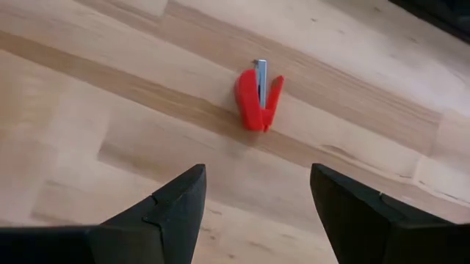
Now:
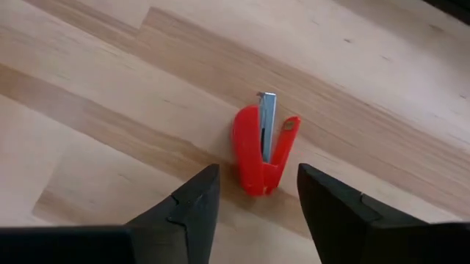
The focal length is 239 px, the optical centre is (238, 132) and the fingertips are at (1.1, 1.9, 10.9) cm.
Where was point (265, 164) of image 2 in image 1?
[262, 109]
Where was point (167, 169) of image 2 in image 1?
[190, 120]
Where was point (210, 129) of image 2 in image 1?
[219, 89]
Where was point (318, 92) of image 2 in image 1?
[295, 59]
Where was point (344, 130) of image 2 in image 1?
[315, 85]
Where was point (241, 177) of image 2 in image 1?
[245, 120]
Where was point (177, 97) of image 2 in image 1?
[192, 67]
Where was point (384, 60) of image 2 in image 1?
[340, 33]
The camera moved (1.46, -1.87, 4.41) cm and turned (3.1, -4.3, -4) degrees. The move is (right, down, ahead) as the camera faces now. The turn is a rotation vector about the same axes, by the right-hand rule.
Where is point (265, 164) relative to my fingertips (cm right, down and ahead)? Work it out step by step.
In image 1: (262, 109)
Lens distortion: small
Corrected for the turn = (262, 109) rotated by (-3.1, 4.3, 4) degrees = (281, 124)
Parallax in y = 124 − 164 = -40 px
Pixels from centre = 124 − 132 = -8 px
Depth = (focal length × move down − pixels from centre × move ahead) ÷ parallax = (239 × (-1.87) − (-8) × 4.41) ÷ (-40) = (-446.93 − (-35.28)) ÷ (-40) = -411.65 ÷ (-40) = 10.3 cm
Right of the camera = (x − centre x) × depth ÷ focal length = (265 − 238) × 10.3 ÷ 239 = 1.2 cm
Down from the camera = (y − centre y) × depth ÷ focal length = (164 − 132) × 10.3 ÷ 239 = 1.4 cm
From the fingertips = (right, down, depth) − fingertips = (1.2, 1.4, 10.3) − (1.1, 1.9, 10.9) = (0.1, -0.5, -0.6) cm
Between the fingers? yes
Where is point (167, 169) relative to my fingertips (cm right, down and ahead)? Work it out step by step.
In image 1: (190, 120)
Lens distortion: small
Corrected for the turn = (190, 120) rotated by (-3.1, 4.3, 4) degrees = (209, 130)
Parallax in x = 209 − 167 = 42 px
Pixels from centre = 209 − 238 = -29 px
Depth = (focal length × move right − pixels from centre × move ahead) ÷ parallax = (239 × 1.46 − (-29) × 4.41) ÷ 42 = (348.94 − (-127.89)) ÷ 42 = 476.83 ÷ 42 = 11.4 cm
Right of the camera = (x − centre x) × depth ÷ focal length = (167 − 238) × 11.4 ÷ 239 = -3.4 cm
Down from the camera = (y − centre y) × depth ÷ focal length = (169 − 132) × 11.4 ÷ 239 = 1.8 cm
From the fingertips = (right, down, depth) − fingertips = (-3.4, 1.8, 11.4) − (1.1, 1.9, 10.9) = (-4.5, -0.1, 0.5) cm
Between the fingers? maybe
